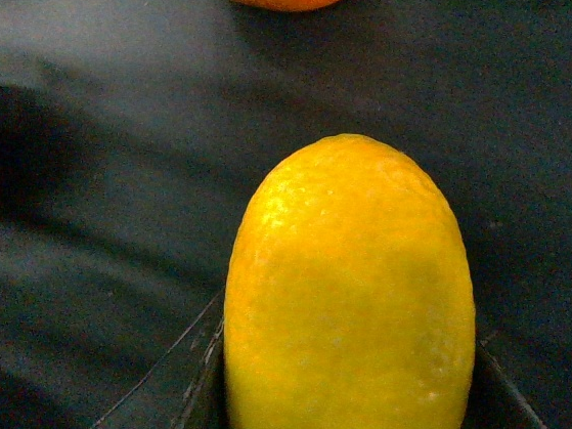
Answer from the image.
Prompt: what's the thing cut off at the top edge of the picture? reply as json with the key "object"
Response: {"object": "rounded orange-colored item, only partly visible"}

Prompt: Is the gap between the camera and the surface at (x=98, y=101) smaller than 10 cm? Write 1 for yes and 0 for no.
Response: 0

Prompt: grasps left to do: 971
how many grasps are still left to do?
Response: 971 grasps

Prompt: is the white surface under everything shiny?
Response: the surface isn't white, it's dark, almost black.

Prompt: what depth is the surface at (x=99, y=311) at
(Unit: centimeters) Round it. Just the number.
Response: 15

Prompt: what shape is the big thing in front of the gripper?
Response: it's a rounded oval, a bit like an egg.

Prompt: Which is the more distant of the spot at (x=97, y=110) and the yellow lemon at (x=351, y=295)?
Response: spot at (x=97, y=110)

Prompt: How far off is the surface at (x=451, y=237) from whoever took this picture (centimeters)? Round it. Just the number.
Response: 7

